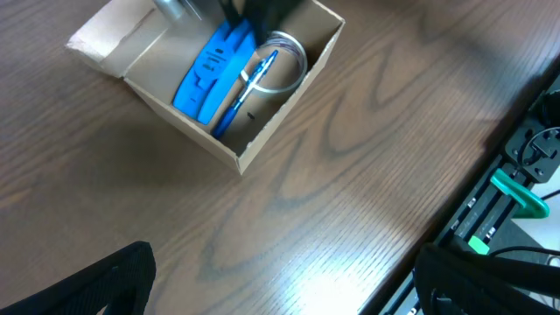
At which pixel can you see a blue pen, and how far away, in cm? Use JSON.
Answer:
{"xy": [245, 92], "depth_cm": 35.8}

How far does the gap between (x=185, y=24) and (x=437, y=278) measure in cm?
42.6

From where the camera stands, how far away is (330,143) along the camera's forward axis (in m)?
0.376

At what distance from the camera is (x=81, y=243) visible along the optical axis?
1.068 ft

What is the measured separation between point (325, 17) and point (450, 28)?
24.4cm

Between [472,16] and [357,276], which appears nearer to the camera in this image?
[357,276]

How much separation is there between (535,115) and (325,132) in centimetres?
28.7

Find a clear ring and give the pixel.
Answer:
(293, 65)

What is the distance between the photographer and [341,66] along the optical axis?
1.319ft

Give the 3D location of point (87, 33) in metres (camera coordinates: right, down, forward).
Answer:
(-0.241, -0.155, 0.349)

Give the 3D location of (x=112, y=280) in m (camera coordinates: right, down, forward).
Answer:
(-0.044, 0.032, 0.073)

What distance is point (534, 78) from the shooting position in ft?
1.392

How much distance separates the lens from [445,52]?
422 mm

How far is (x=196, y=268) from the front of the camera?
1.083 feet

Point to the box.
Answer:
(175, 122)

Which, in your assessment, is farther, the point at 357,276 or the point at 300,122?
the point at 300,122

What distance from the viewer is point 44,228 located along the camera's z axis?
326 millimetres

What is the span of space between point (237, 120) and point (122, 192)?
0.544 ft

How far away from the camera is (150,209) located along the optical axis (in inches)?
13.38

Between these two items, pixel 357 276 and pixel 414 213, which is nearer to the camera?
pixel 357 276
